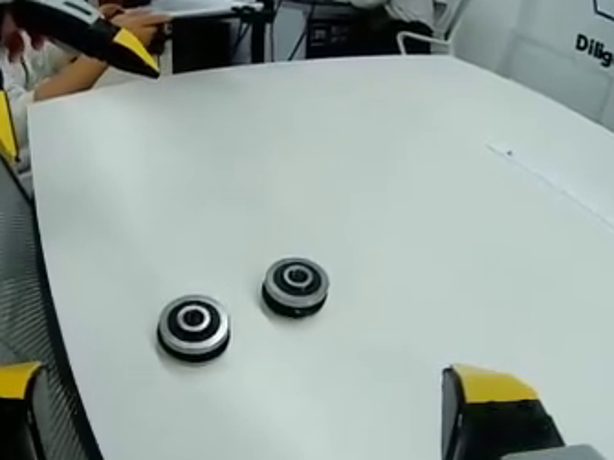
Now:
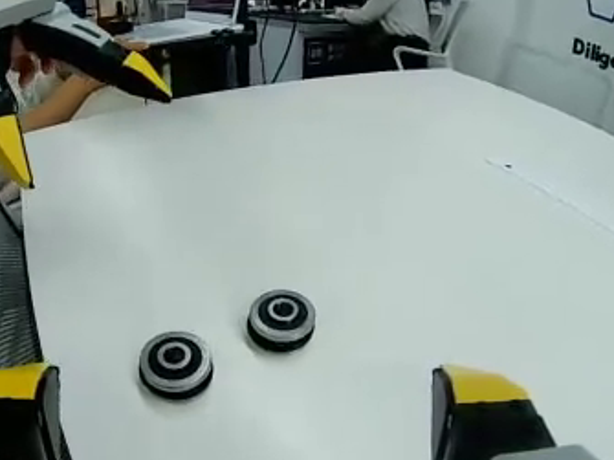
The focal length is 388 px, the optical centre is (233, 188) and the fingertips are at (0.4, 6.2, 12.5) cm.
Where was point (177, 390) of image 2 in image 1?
[196, 352]
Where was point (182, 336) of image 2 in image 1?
[200, 299]
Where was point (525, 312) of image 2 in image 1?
[524, 298]
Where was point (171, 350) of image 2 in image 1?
[190, 313]
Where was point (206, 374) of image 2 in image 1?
[224, 338]
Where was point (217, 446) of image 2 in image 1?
[231, 413]
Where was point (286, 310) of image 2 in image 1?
[301, 277]
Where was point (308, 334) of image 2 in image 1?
[321, 301]
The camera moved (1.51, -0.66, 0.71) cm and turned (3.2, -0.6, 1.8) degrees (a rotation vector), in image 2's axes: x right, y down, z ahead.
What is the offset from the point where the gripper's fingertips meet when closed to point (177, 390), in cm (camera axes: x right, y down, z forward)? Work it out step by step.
Match in image 1: (196, 352)
Lens distortion: too large to triangulate
Estimated depth ≈ 18.7 cm
Right of the camera ≈ -3.0 cm
Down from the camera ≈ 10.8 cm
Offset = (right, down, depth) - fingertips = (-3.0, 10.8, 18.7) - (0.4, 6.2, 12.5) = (-3.4, 4.6, 6.2) cm
Between the fingers? no
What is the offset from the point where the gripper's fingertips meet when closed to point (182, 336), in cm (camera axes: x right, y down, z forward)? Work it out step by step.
Match in image 1: (200, 299)
Lens distortion: too large to triangulate
Estimated depth ≈ 21.8 cm
Right of the camera ≈ -3.0 cm
Down from the camera ≈ 8.8 cm
Offset = (right, down, depth) - fingertips = (-3.0, 8.8, 21.8) - (0.4, 6.2, 12.5) = (-3.4, 2.6, 9.3) cm
Between the fingers? no
